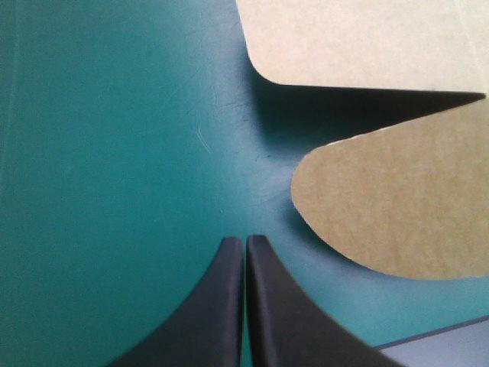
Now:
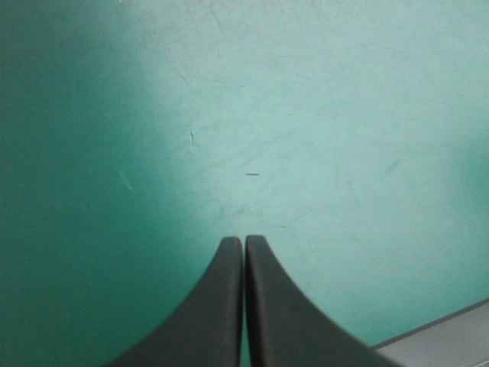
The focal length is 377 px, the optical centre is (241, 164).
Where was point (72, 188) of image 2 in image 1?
[156, 152]
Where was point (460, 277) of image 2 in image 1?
out of view
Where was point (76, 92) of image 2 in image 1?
[159, 58]
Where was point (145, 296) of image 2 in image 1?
hidden
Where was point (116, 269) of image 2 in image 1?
[195, 232]
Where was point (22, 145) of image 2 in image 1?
[110, 109]
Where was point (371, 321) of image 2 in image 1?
[455, 307]
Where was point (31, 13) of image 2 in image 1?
out of view
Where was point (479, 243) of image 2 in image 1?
out of view
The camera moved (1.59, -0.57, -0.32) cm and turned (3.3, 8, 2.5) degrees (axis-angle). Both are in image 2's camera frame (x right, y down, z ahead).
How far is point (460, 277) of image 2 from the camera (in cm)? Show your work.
In image 1: out of view, so can't triangulate
Depth: about 24.3 cm
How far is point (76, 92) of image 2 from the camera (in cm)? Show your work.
In image 1: (159, 58)
Lens distortion: small
Corrected for the turn = (159, 58) rotated by (-3.3, -8, -2.5) degrees = (99, 82)
Disparity in x = 99 - 76 = 23 px
Pixels from centre = 99 - 241 = -142 px
Depth = (focal length * move right - pixels from centre * move ahead) / disparity = (377 * 1.59 - (-142) * (-0.32)) / 23 = (599.43 - 45.44) / 23 = 553.99 / 23 = 24.1 cm
